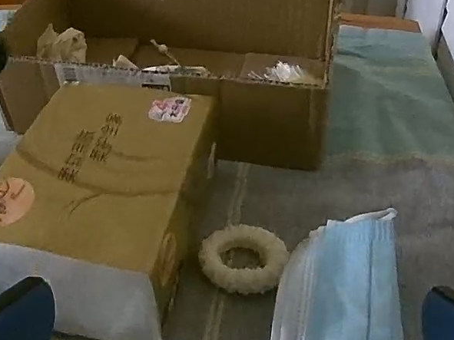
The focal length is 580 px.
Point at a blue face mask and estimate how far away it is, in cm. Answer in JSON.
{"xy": [338, 336], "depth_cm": 23.4}
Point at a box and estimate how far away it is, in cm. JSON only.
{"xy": [231, 28], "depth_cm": 44.9}
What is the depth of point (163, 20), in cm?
45.7
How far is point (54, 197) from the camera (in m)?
0.251
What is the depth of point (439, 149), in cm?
37.1
